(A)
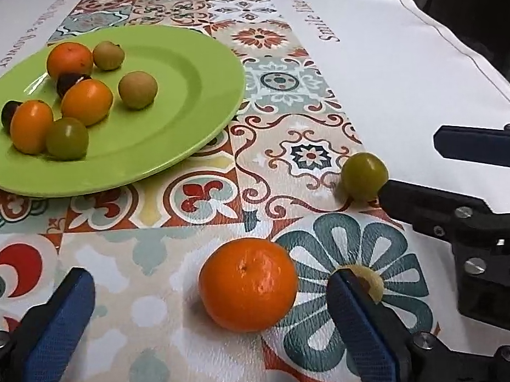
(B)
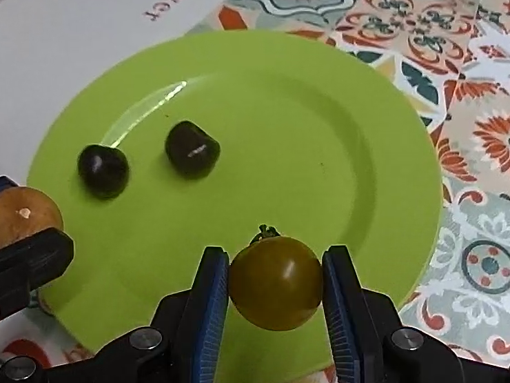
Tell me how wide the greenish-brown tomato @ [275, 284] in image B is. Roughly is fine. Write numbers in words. Twenty-eight millimetres.
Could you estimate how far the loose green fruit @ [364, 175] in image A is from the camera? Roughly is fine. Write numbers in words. One hundred seventy-two millimetres.
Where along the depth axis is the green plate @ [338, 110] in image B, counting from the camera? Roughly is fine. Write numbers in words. Two hundred forty-four millimetres.
